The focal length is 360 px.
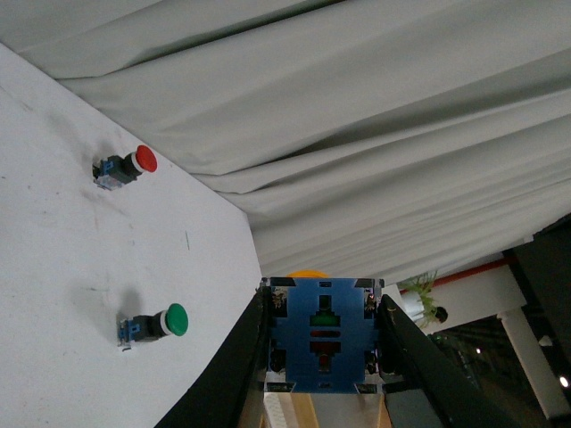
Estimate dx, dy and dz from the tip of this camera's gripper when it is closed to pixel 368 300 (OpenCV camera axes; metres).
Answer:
(0.012, -0.001, -0.011)

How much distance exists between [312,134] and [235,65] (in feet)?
0.78

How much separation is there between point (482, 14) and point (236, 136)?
0.39 metres

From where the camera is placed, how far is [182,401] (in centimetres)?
6.2

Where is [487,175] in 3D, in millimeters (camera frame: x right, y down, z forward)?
(504, -109, 881)

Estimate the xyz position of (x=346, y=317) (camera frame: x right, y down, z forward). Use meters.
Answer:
(0.016, 0.025, 0.090)

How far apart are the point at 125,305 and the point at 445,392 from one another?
1.225ft

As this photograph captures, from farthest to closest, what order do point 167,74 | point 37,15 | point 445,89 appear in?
point 445,89 → point 167,74 → point 37,15

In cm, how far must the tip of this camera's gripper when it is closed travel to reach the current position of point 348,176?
71.5

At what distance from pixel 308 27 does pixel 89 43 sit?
0.787 ft

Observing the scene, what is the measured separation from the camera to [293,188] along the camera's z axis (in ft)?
2.44

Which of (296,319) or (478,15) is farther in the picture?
(478,15)

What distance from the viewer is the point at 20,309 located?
0.930 feet

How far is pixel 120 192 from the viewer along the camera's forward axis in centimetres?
41.7

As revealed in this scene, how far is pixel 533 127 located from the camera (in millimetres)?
747

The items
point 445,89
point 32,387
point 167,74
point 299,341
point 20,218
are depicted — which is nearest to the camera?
point 299,341

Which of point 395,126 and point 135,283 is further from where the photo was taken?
point 395,126

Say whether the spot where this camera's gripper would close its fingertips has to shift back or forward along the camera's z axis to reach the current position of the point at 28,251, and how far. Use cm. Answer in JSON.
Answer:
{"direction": "forward", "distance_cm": 20.4}

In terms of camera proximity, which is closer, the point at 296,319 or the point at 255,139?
the point at 296,319

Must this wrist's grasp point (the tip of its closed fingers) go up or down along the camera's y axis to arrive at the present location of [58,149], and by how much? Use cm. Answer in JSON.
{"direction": "up", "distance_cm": 9.3}

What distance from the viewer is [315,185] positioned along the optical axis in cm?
79.5

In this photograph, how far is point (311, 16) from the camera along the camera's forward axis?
38.6 cm

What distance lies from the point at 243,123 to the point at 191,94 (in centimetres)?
11.7

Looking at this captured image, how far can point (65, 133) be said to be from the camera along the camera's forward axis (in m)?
0.37

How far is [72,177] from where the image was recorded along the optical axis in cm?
36.7

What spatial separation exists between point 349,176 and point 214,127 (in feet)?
1.15

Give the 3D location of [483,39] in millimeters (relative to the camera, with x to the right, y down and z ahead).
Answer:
(269, -244, 479)
